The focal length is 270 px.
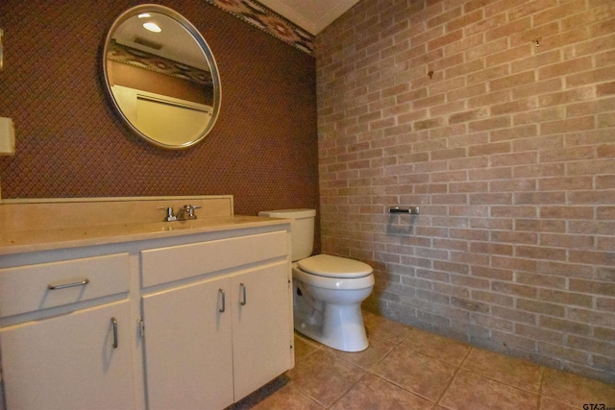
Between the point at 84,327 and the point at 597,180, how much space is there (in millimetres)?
2080

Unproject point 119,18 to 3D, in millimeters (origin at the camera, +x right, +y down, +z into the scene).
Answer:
(-921, -914, 1300)

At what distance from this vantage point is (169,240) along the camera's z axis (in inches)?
36.3

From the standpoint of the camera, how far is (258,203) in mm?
1891

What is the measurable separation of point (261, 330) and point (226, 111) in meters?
1.33

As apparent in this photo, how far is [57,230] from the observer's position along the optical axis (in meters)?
1.01

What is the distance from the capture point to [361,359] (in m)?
1.47

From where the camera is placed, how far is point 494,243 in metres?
1.49

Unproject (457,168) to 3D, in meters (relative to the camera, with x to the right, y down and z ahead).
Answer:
(0.90, -0.22, 1.59)

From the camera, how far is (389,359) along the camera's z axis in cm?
147

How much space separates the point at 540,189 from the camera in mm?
1348

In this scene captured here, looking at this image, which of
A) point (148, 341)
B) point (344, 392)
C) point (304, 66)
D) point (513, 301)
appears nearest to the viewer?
point (148, 341)

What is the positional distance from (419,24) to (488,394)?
2075mm

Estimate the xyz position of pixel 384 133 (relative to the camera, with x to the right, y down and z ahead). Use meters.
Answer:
(0.55, -0.51, 1.90)

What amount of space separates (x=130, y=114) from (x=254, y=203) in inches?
34.0

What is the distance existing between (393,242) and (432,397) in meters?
0.93

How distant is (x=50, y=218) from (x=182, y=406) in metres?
0.93

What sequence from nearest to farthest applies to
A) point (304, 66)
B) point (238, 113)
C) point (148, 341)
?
point (148, 341), point (238, 113), point (304, 66)

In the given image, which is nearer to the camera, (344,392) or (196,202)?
(344,392)

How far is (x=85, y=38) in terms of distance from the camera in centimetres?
123

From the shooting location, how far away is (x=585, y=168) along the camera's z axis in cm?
124

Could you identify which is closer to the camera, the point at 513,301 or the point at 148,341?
the point at 148,341

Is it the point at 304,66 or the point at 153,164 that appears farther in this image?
the point at 304,66
